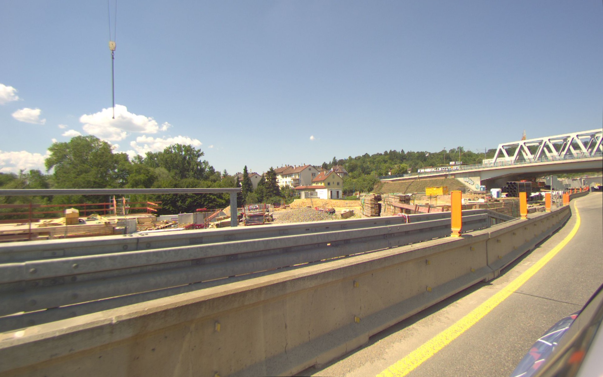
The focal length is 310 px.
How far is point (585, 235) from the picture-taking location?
35.2 feet

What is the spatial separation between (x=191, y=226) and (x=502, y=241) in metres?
31.8

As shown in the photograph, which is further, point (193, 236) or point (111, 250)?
point (193, 236)

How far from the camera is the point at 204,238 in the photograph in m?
23.5

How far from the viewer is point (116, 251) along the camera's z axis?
16.1 m

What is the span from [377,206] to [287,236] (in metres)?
7.29

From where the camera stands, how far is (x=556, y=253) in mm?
7571

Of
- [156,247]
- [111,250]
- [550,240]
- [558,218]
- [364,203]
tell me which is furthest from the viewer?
[364,203]

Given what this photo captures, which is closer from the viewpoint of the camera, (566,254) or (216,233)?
(566,254)

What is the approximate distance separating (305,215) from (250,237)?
5779 millimetres

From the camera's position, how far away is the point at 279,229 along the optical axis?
24955 mm

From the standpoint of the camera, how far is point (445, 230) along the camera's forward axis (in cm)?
573

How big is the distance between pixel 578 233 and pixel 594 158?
263ft

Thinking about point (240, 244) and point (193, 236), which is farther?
point (193, 236)

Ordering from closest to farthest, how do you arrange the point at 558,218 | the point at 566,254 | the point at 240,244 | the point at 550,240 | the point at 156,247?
1. the point at 566,254
2. the point at 550,240
3. the point at 558,218
4. the point at 156,247
5. the point at 240,244

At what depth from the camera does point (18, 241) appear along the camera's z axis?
1443cm

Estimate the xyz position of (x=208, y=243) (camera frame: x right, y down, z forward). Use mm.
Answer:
(-6518, 4103, 22902)

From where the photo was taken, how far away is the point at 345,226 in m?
24.1

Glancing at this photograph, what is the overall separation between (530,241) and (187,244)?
67.4ft

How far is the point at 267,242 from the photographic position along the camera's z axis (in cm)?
2381

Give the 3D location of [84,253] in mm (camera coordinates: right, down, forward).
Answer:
(-10570, 3280, 15488)

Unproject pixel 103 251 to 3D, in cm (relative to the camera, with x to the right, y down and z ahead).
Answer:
(-991, 328, 1595)

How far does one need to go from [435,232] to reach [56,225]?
78.4ft
